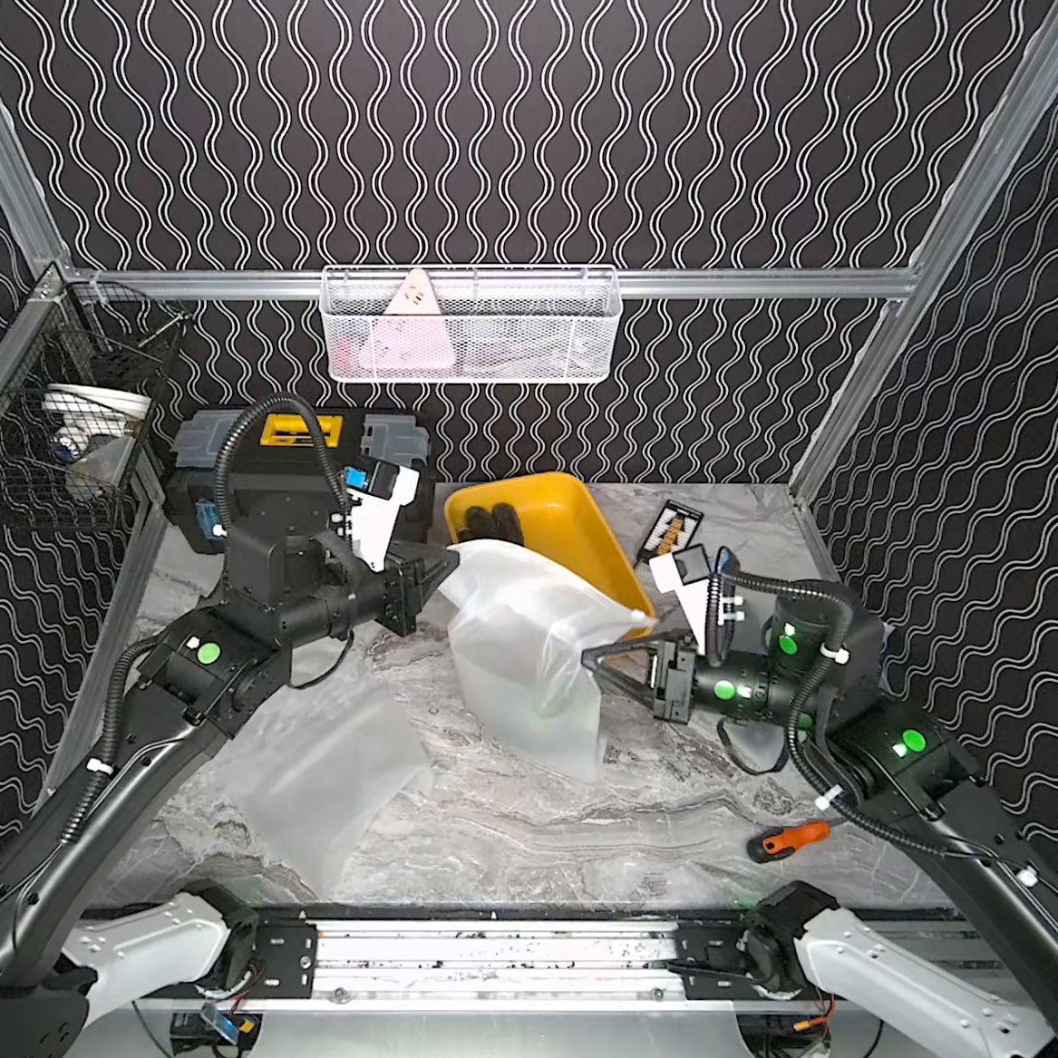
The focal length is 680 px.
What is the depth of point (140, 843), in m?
0.85
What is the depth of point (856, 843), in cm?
84.3
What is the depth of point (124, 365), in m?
0.96
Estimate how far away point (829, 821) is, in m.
0.86
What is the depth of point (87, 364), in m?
0.96
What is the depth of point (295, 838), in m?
0.87
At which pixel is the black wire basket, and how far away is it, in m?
(65, 426), 0.883 m
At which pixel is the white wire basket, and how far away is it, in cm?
(385, 323), 90.5 cm
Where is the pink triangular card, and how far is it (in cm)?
(411, 334), 88.0 cm
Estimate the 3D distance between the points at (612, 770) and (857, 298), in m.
0.77
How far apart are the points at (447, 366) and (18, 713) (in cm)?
72.0
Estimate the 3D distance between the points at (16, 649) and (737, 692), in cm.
84.4
